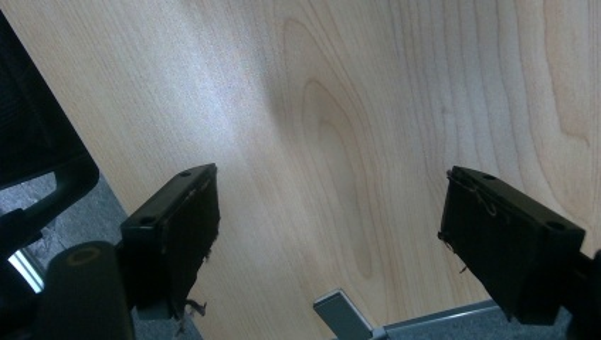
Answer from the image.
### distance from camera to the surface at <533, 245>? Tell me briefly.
It's 6.5 centimetres away.

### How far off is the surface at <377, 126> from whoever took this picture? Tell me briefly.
Looks like 16.1 centimetres.

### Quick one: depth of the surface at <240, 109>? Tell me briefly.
15.9 centimetres, roughly.

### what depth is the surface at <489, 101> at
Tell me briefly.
15.6 centimetres, roughly.

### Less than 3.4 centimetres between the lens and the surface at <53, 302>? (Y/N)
N

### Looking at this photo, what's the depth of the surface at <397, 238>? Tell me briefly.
18.5 centimetres or so.

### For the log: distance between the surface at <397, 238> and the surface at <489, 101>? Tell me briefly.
Somewhere around 9.0 centimetres.

